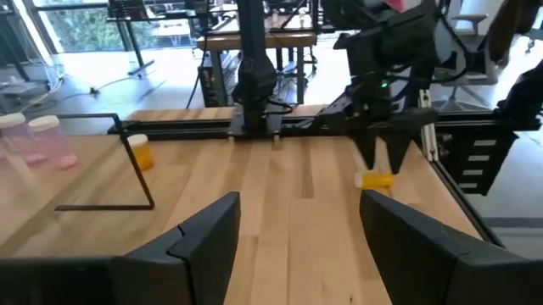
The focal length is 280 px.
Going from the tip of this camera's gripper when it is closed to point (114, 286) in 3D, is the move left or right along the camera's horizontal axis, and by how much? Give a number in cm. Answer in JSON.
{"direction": "left", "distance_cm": 3.2}

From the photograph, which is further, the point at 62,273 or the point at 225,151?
the point at 225,151

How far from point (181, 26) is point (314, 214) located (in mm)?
4164

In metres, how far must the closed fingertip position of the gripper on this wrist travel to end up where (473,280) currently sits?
0.064

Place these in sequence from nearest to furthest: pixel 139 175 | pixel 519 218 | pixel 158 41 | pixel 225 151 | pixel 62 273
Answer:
pixel 62 273 → pixel 139 175 → pixel 225 151 → pixel 519 218 → pixel 158 41

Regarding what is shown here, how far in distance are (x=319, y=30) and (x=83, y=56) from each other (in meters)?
4.359

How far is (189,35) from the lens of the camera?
3931 mm

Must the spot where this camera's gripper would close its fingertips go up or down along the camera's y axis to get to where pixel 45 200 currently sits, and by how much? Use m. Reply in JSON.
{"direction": "down", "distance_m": 0.028}

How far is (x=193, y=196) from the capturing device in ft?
1.636

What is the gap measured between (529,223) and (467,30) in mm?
1494

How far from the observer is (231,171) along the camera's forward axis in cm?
55.7

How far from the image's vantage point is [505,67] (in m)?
1.901

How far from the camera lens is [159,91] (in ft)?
10.867

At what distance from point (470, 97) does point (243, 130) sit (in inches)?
103.07

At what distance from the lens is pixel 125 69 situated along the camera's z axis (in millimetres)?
4048

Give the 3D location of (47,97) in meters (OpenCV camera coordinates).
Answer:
(-2.796, -0.719, 3.357)

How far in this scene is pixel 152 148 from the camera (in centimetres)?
65.2

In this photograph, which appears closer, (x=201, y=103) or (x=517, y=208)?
(x=517, y=208)

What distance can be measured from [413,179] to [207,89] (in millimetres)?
2316

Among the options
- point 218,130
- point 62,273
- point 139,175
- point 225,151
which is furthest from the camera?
point 218,130

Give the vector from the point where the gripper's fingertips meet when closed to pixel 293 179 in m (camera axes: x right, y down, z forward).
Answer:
(0.027, 0.027, 0.414)

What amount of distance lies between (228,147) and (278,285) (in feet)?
1.175

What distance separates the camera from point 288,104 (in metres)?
0.775

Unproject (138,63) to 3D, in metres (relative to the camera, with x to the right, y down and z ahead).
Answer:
(-2.015, -1.356, 4.056)

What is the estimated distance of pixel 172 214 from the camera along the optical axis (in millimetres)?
465

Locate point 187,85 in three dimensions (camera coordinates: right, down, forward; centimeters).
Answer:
(-108.0, -86.5, 342.6)

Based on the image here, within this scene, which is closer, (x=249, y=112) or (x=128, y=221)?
(x=128, y=221)
